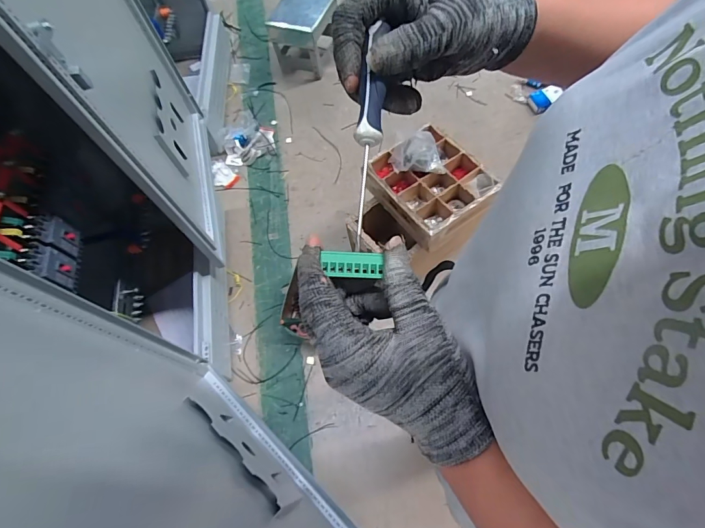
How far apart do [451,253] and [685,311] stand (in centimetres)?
105.4

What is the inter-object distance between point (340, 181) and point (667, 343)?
4.997 feet

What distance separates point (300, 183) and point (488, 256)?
1.419m

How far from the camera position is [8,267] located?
0.556m

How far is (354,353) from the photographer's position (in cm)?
22.0

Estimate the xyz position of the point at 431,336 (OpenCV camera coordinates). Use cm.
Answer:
(4.6, 4.2, 23.1)

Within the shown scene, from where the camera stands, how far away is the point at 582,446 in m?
0.153

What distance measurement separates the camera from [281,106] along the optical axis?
5.924 feet

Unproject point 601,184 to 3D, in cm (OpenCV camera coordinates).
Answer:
(11.6, -3.7, 18.6)

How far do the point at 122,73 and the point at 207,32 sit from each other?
952mm

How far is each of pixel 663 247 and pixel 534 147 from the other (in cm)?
10.1

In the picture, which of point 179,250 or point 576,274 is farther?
point 179,250

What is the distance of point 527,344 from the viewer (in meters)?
0.186

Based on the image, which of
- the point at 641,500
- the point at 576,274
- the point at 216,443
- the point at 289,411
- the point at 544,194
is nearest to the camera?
the point at 641,500

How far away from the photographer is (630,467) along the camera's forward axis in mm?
138

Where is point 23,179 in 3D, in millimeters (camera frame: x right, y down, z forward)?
(-738, -191, 892)

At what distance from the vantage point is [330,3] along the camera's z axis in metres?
1.639

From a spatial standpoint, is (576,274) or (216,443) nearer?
(576,274)

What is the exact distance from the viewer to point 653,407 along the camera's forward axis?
0.451 ft

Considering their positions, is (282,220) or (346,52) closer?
(346,52)

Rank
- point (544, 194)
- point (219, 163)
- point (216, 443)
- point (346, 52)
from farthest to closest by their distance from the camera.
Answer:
point (219, 163) → point (216, 443) → point (346, 52) → point (544, 194)

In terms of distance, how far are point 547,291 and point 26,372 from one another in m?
0.840

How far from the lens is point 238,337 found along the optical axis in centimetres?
138.4
